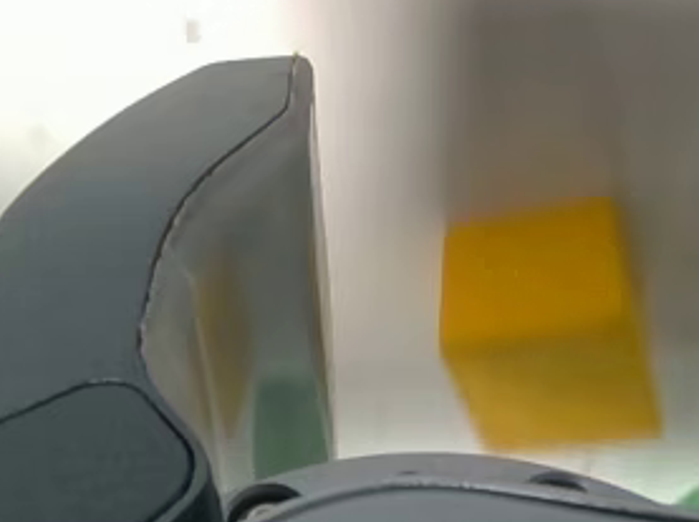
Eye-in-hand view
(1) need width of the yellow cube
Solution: The physical width of the yellow cube comes out to 4.1 cm.
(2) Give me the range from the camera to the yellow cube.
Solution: From the lens, the yellow cube is about 20.8 cm away.
